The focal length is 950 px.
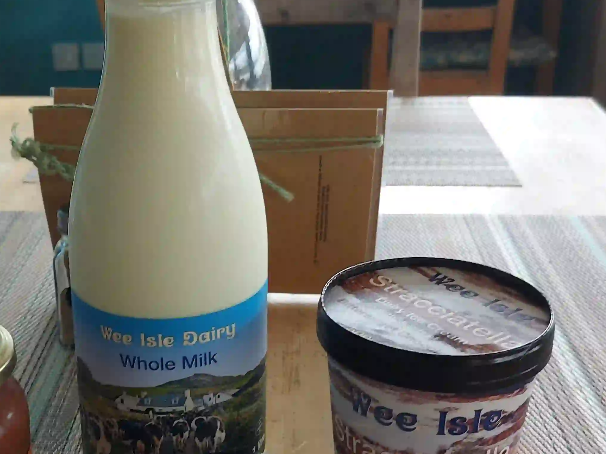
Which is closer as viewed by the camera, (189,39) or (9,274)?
(189,39)

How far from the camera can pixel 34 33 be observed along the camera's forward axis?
297cm

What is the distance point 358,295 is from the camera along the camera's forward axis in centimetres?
48

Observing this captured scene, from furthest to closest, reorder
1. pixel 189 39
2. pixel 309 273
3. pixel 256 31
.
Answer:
pixel 256 31, pixel 309 273, pixel 189 39

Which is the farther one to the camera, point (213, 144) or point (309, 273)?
point (309, 273)

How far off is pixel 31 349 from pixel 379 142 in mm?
286

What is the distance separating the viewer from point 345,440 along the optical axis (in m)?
0.45

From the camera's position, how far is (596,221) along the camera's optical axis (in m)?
0.91

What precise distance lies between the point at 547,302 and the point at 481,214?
0.46m

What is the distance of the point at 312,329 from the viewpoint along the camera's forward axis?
0.71 m

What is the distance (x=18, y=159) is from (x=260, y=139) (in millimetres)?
468

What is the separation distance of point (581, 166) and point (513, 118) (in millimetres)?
181

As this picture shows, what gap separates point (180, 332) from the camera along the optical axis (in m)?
0.42

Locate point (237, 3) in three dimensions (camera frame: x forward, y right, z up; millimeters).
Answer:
(804, -56, 186)

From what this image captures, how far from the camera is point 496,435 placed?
431 mm

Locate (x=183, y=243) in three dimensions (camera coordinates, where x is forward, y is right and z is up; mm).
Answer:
(426, -54, -7)

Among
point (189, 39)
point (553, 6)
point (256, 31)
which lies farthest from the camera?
point (553, 6)

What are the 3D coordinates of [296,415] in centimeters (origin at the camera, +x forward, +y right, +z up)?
(60, 0, -12)

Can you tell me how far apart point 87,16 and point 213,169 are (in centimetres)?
267

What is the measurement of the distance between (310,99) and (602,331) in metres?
0.27

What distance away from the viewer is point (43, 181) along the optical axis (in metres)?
0.69

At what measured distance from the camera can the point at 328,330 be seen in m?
0.44
